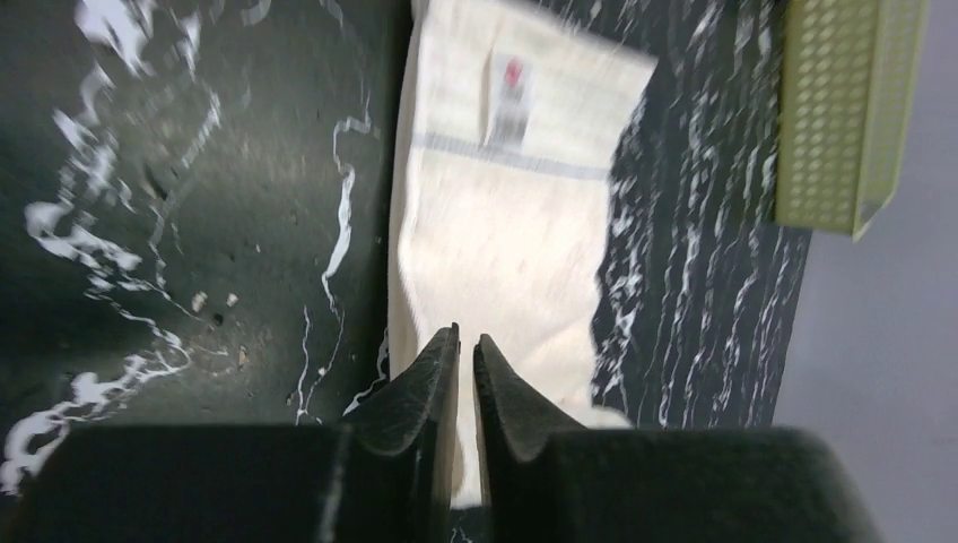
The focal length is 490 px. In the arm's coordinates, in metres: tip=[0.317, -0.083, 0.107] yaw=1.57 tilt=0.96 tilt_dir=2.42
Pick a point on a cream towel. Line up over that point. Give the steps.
Cream towel: pixel (501, 206)
Where the gripper would land: (324, 286)
Offset right in the picture ≈ 0.094 m
Offset up in the picture ≈ 0.031 m
Picture right, in the arm's axes = (cos(yaw), sin(yaw)) = (cos(1.57), sin(1.57)) = (0.001, 1.000)
Picture up, in the arm's axes = (-sin(yaw), cos(yaw)) = (-1.000, 0.001)
Move = offset right × picture right + offset up × picture up = 0.094 × (0.001, 1.000) + 0.031 × (-1.000, 0.001) = (-0.031, 0.094) m
Goal = tip + move = (0.317, -0.083) + (-0.031, 0.094) = (0.286, 0.011) m
Length of the move = √((-0.031)² + 0.094²) = 0.099 m
Lined up already (within 0.02 m)? 0.099 ≥ 0.02, so no
